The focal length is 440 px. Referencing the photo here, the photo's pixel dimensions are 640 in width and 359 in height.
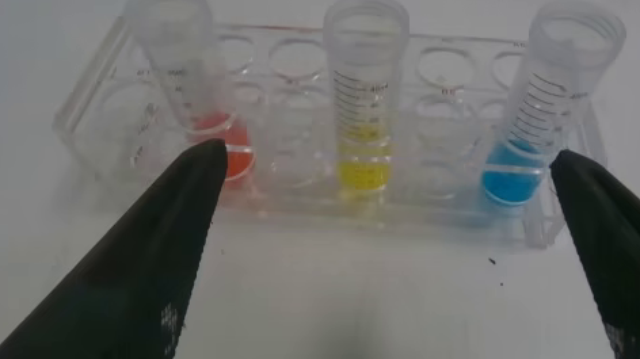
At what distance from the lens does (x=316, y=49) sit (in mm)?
325

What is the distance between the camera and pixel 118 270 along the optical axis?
0.081m

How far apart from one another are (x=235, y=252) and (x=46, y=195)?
0.393 ft

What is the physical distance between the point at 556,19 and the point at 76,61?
0.317 meters

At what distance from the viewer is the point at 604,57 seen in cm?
14.5

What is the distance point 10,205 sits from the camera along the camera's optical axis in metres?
0.262

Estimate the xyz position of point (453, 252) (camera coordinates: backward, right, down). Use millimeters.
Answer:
(-229, 71, 39)

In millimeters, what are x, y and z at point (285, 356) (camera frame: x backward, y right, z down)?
(-205, -16, 82)

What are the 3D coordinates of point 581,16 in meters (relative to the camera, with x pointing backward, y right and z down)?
(-0.154, 0.096, -0.060)

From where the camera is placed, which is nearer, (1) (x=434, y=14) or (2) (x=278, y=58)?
(2) (x=278, y=58)

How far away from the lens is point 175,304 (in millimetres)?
91

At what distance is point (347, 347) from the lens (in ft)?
0.675

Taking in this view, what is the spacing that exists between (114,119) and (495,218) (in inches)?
9.66

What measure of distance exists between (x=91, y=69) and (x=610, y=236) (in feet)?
1.106

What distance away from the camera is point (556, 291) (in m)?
0.213

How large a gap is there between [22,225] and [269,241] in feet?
0.453

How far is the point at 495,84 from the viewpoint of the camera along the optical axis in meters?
0.292

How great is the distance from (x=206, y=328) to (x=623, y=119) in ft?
0.922

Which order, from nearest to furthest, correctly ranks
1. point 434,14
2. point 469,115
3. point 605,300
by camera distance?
point 605,300 → point 469,115 → point 434,14

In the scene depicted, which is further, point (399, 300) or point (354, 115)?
point (399, 300)

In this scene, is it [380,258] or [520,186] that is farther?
[380,258]

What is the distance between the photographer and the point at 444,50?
0.316m

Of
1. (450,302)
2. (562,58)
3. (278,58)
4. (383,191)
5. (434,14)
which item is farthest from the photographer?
(434,14)
